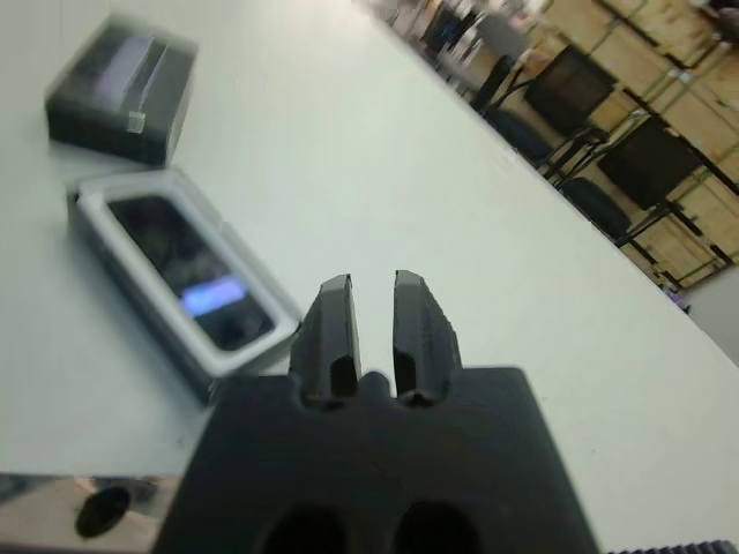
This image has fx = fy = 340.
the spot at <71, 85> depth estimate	16.6cm
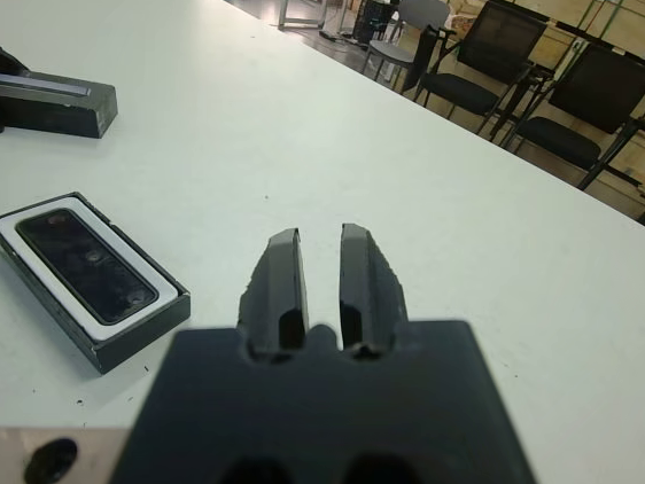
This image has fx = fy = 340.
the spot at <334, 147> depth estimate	40.8cm
